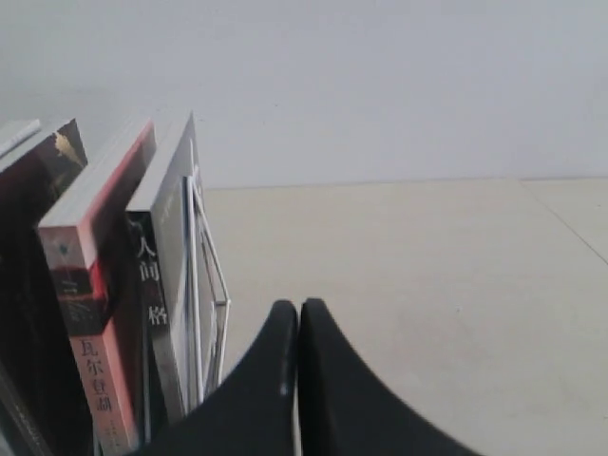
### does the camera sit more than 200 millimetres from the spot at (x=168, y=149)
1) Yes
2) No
1)

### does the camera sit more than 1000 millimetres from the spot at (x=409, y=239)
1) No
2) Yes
1)

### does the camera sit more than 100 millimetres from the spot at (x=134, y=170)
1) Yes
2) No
1)

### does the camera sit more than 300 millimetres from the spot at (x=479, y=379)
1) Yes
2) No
1)

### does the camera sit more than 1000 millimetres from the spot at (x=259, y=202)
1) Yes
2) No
2)

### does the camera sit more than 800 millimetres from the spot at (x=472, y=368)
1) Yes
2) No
2)

